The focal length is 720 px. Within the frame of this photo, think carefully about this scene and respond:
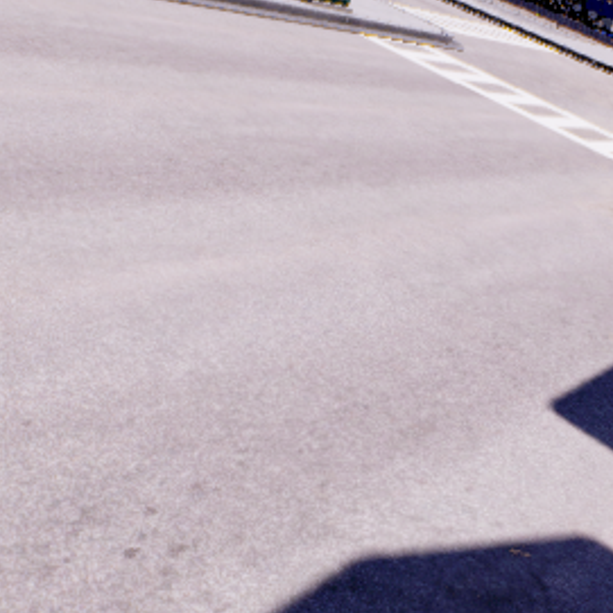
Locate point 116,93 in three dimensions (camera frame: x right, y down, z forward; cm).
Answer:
(-212, -239, 943)

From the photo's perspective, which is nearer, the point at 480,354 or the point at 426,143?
the point at 480,354

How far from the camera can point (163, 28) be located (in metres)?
13.3

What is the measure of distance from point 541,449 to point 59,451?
10.1ft

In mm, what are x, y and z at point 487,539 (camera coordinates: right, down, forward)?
(1037, 1337, 3906)

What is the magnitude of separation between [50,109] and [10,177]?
1.96 meters

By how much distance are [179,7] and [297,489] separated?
13168mm

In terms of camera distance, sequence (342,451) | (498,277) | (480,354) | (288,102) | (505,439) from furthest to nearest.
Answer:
(288,102), (498,277), (480,354), (505,439), (342,451)

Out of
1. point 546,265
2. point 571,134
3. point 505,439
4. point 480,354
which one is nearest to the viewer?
point 505,439

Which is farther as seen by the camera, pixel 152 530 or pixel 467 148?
pixel 467 148

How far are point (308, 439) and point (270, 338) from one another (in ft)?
3.74

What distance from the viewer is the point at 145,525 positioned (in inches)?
139

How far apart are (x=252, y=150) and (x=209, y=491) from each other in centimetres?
581

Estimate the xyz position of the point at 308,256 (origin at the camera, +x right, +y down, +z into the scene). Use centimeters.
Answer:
(6, -41, 674)

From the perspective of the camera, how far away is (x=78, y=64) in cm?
1005

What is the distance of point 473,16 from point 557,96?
15.2m

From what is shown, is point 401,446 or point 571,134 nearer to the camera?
point 401,446

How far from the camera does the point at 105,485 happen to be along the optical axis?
12.2ft

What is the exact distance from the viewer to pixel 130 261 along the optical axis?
586cm

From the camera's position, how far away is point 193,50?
1246cm

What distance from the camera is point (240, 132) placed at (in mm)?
9445

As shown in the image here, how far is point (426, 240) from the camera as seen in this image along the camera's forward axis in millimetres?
7867

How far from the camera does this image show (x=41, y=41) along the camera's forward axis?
1048 cm
